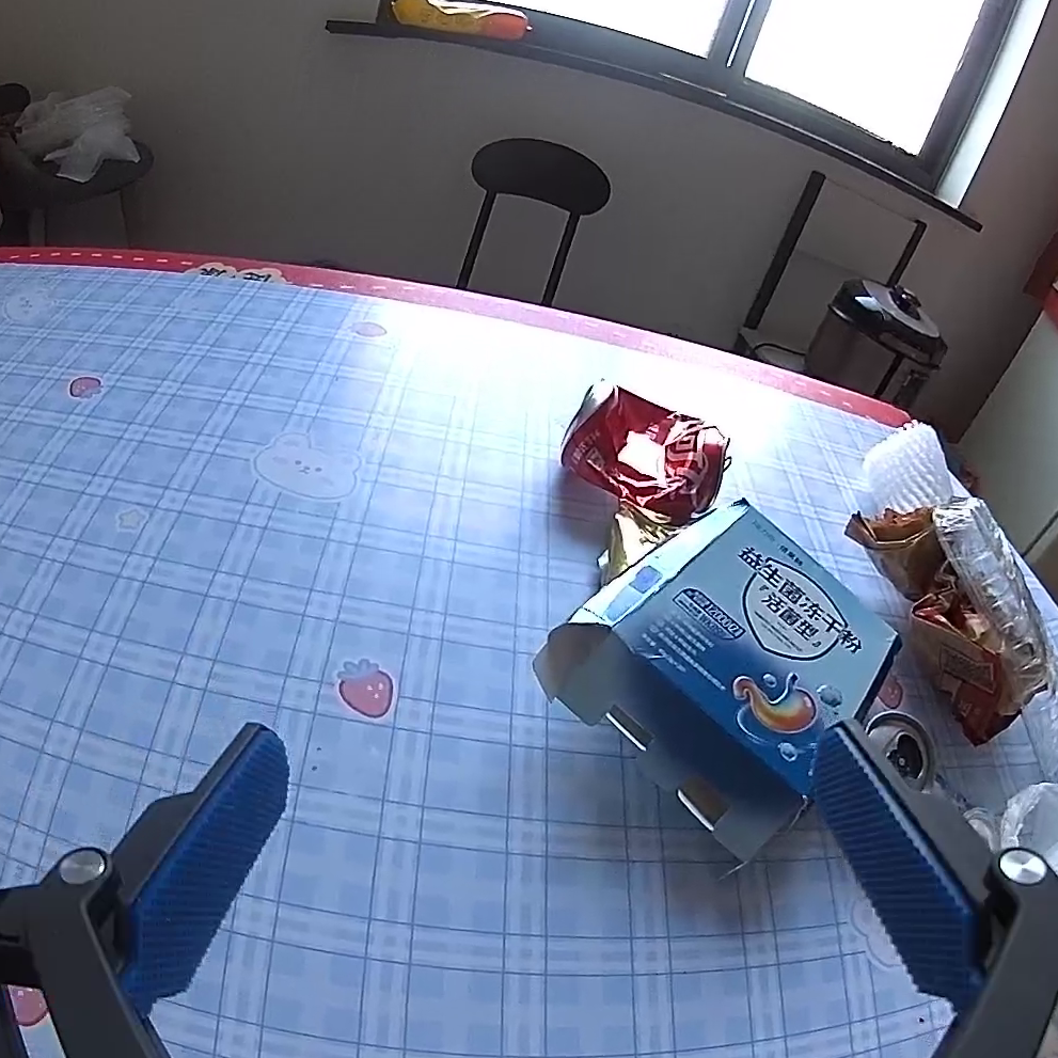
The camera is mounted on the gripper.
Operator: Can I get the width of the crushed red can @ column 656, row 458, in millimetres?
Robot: roughly 96 mm
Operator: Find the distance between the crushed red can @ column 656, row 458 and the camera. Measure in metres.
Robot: roughly 0.410 m
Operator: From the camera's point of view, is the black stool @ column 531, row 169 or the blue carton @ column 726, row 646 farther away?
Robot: the black stool
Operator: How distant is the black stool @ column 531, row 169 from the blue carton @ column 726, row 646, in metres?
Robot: roughly 1.003 m
